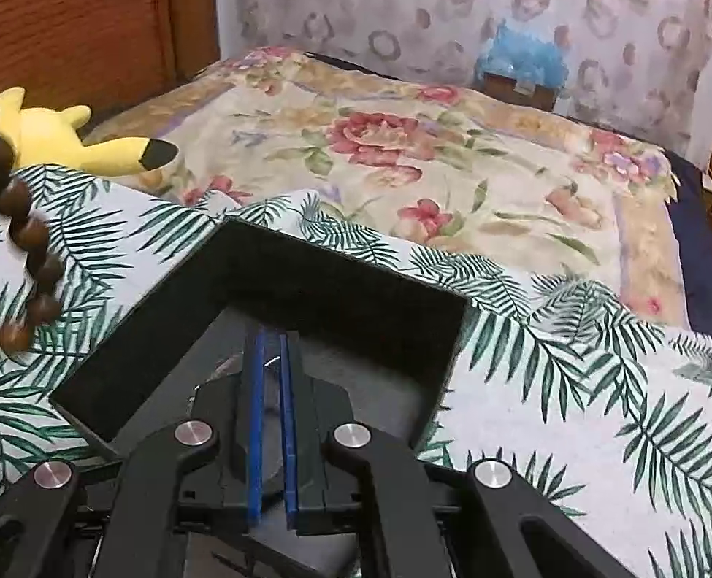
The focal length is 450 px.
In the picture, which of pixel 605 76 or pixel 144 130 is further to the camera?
pixel 605 76

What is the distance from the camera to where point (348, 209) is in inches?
31.38

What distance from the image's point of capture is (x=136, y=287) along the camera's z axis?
10.12 inches

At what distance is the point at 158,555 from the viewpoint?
0.053m

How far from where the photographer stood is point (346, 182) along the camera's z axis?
0.860 meters

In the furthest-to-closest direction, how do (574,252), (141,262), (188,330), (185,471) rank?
(574,252) → (141,262) → (188,330) → (185,471)

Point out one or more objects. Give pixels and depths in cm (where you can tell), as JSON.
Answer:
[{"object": "open black square box", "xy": [332, 303], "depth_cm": 22.1}, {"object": "thin silver bangle", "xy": [269, 403]}]

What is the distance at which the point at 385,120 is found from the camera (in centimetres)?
107.2

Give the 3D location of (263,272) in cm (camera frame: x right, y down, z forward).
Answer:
(-4.7, -0.8, 22.7)

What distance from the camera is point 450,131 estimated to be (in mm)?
1051

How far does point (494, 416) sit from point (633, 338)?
293mm

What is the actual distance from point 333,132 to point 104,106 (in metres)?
0.615

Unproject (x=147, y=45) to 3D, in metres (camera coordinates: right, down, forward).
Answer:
(-0.569, -0.682, 1.028)

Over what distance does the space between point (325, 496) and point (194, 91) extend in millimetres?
1199

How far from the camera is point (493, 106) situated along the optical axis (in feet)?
3.765

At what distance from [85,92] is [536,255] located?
1089 millimetres

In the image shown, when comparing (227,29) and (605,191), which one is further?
(227,29)

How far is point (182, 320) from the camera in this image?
21.1 centimetres
